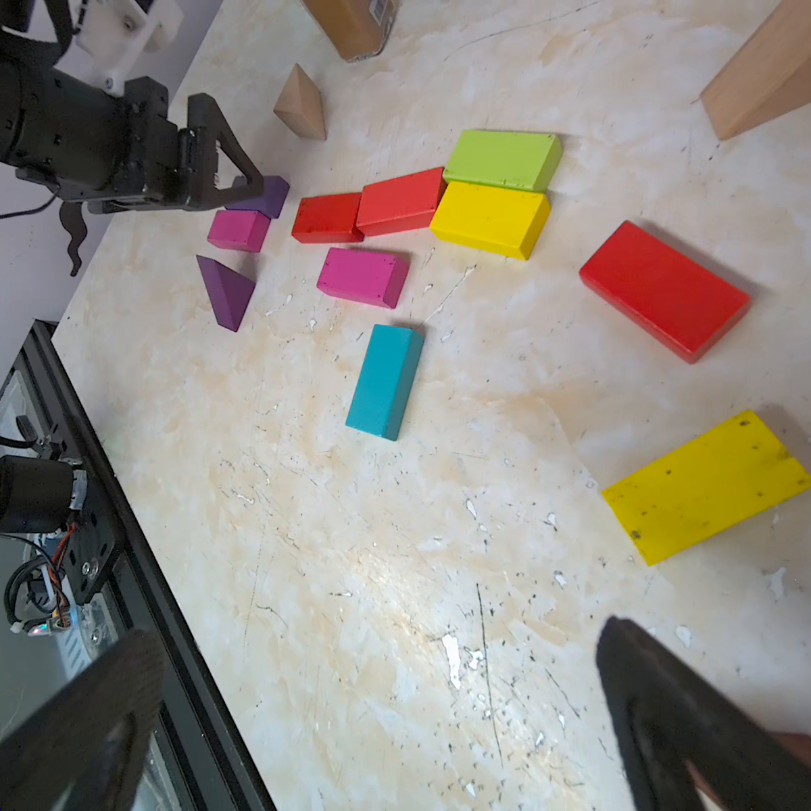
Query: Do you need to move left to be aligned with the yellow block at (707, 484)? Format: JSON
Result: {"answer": false}
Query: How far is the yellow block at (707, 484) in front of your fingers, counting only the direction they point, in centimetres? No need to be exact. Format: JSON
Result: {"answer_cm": 8}
